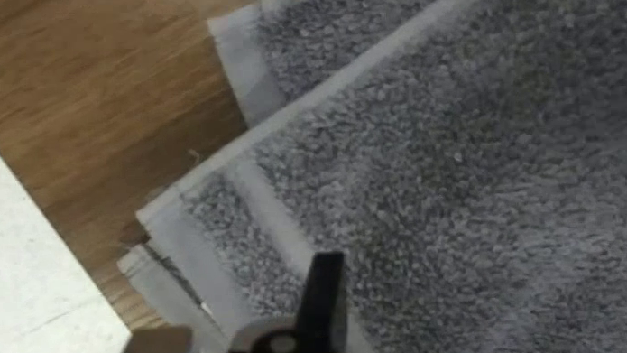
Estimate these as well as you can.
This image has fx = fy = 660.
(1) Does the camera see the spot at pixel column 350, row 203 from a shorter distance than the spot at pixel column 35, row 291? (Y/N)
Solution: Y
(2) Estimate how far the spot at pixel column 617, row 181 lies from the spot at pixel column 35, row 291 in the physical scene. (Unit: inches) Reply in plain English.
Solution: That's roughly 40.5 inches.
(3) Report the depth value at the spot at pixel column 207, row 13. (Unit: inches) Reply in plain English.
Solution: Estimated at 7.8 inches.
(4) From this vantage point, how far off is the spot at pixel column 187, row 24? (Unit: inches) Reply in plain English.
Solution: Maybe 7.8 inches.
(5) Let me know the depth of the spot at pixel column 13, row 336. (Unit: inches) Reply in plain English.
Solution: Looks like 43.1 inches.
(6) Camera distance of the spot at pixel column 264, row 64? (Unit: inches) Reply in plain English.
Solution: The depth is 7.8 inches.
